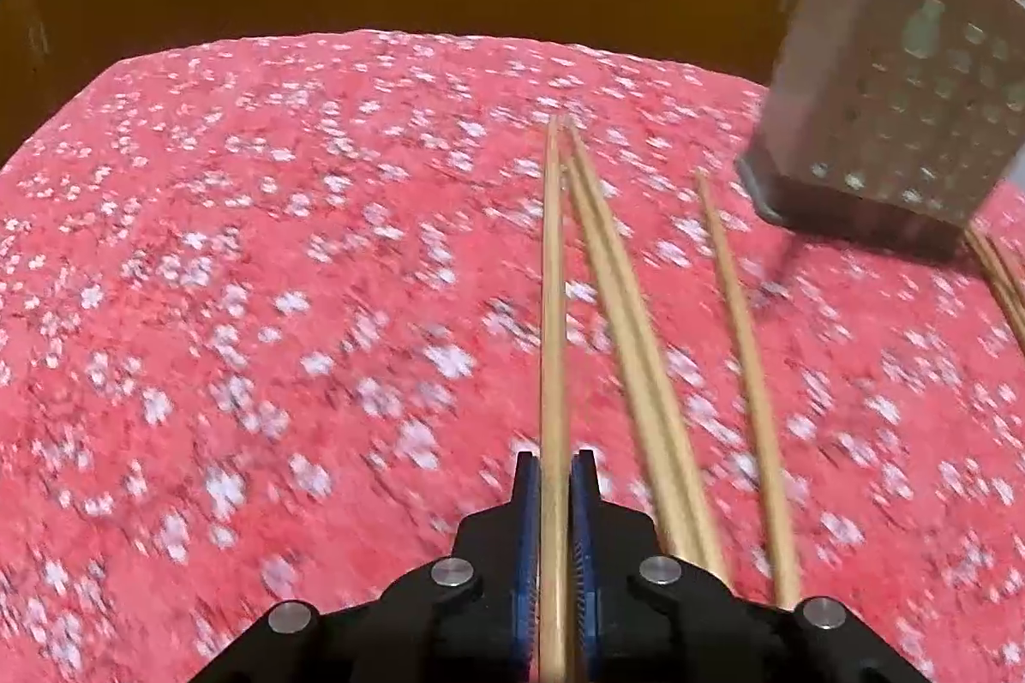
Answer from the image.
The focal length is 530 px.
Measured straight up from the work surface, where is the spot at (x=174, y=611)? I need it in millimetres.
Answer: 0 millimeters
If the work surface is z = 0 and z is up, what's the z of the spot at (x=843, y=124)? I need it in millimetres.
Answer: 55 millimeters
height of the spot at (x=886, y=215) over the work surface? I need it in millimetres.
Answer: 17 millimeters
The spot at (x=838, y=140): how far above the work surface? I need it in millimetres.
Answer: 47 millimeters
